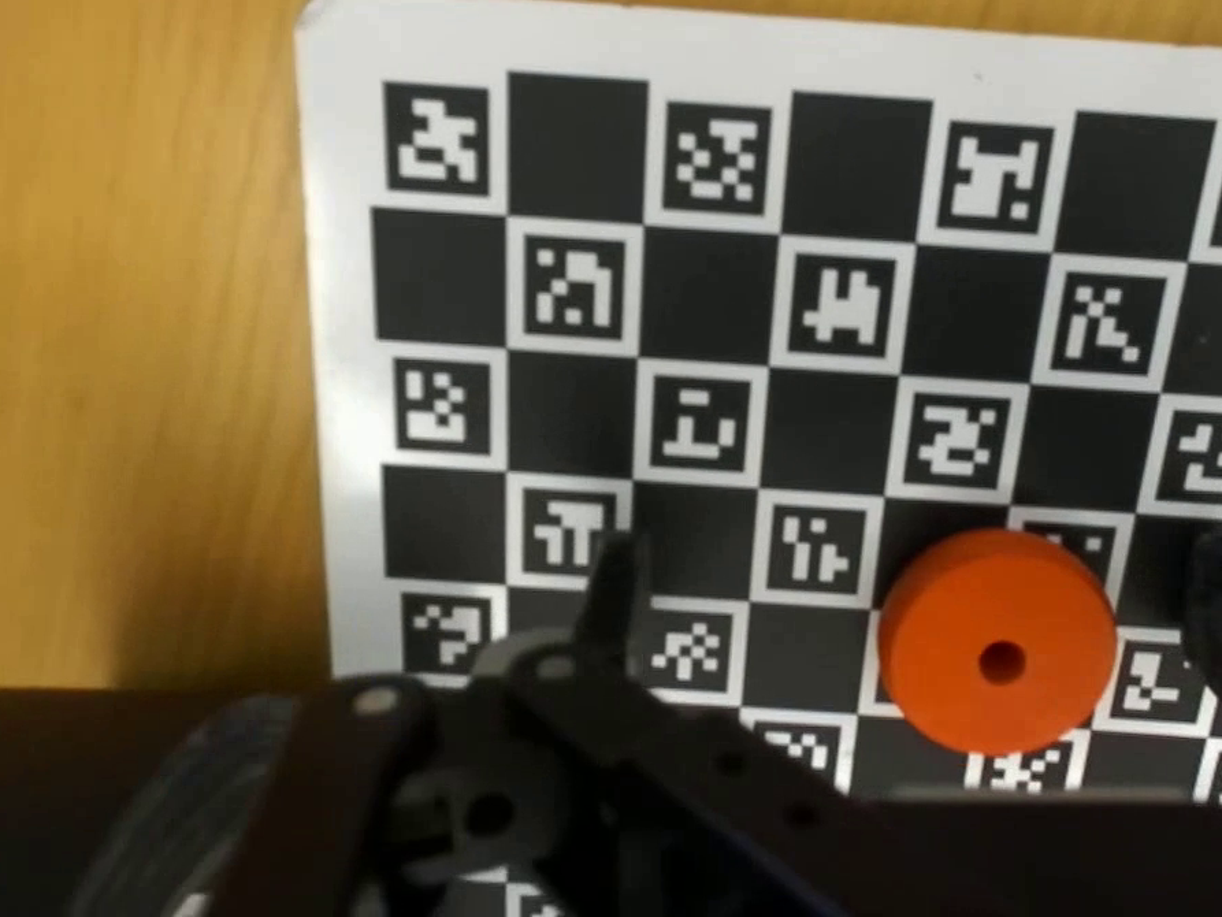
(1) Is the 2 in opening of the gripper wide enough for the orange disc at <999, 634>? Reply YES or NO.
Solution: YES
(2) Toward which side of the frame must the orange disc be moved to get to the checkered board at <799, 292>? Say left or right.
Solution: left
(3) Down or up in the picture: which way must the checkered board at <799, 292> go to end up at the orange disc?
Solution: down
